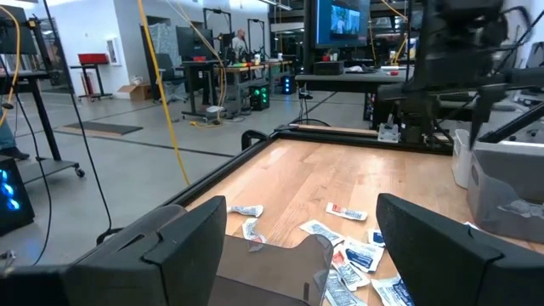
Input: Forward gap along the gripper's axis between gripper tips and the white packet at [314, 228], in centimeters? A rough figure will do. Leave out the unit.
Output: 24
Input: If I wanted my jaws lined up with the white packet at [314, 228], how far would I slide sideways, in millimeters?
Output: 47 to the right
